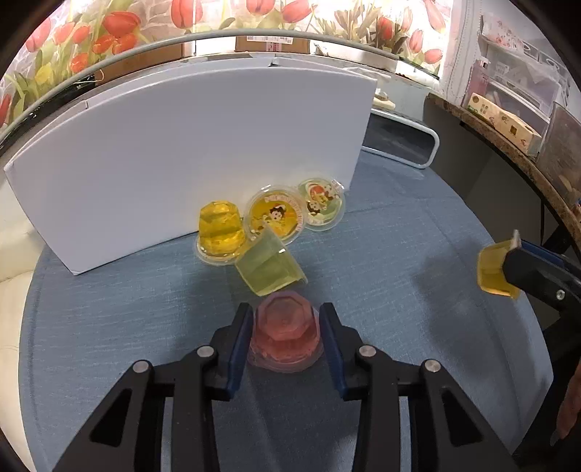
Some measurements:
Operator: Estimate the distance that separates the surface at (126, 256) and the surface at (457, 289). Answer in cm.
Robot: 28.7 cm
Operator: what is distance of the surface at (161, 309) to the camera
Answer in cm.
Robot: 12.9 cm
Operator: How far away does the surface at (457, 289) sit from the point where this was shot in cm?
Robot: 15.6 cm
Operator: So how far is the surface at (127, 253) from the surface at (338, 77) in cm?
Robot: 21.1 cm
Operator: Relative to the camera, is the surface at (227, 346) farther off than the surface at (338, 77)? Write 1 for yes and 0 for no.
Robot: 0
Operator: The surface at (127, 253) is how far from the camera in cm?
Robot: 15.1 cm
